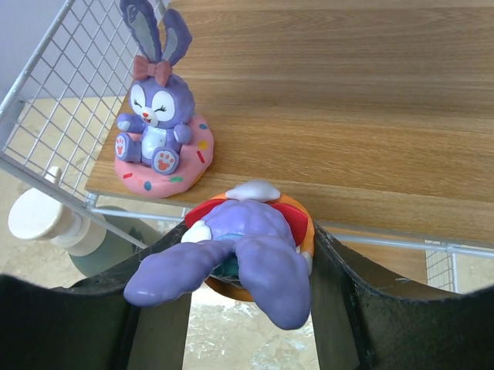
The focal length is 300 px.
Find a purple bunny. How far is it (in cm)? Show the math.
Position in the image: (162, 99)
Opposite edges: (153, 168), (158, 30)
Apparent size = √((158 − 153)² + (168 − 30)²) = 138 px
Physical size ≈ 7.1 cm
Depth = focal length × physical size ÷ apparent size = 300 × 7.1 ÷ 138 = 15.4 cm
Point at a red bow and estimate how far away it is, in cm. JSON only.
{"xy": [144, 69], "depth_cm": 15.6}
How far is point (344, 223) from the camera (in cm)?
16.1
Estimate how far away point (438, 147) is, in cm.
17.1
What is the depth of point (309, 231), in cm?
11.8
